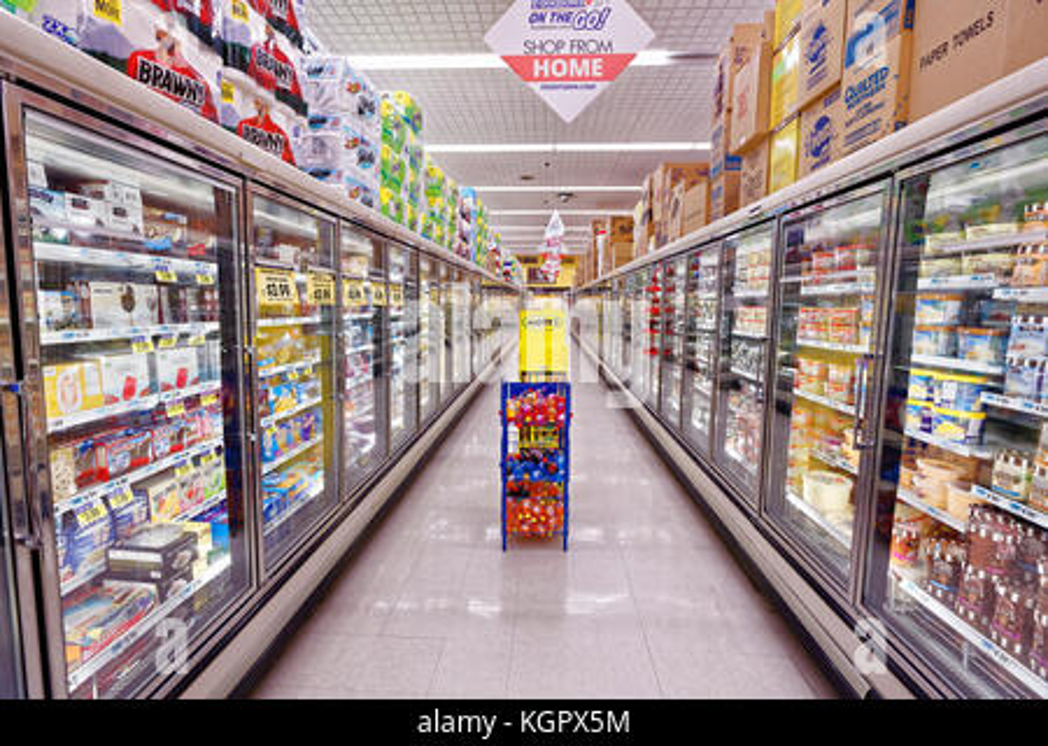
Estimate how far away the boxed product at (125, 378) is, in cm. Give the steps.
Edge pixels: (101, 378), (150, 378)
Physical span ≈ 16.6 cm
Apparent span = 150 - 101 = 49 px
Focal length ≈ 530 px
Distance from the camera = focal length · physical span / apparent span = 530 · 16.6 / 49 = 179.6 cm
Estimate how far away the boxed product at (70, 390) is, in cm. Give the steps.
Edge pixels: (45, 391), (102, 386)
Physical span ≈ 16.8 cm
Apparent span = √((102 - 45)² + (391 - 386)²) = 57 px
Distance from the camera = focal length · physical span / apparent span = 530 · 16.8 / 57 = 156.2 cm
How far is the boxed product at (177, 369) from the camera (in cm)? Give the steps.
Edge pixels: (177, 347), (177, 390)
Physical span ≈ 16.4 cm
Apparent span = 390 - 347 = 43 px
Distance from the camera = focal length · physical span / apparent span = 530 · 16.4 / 43 = 202.1 cm
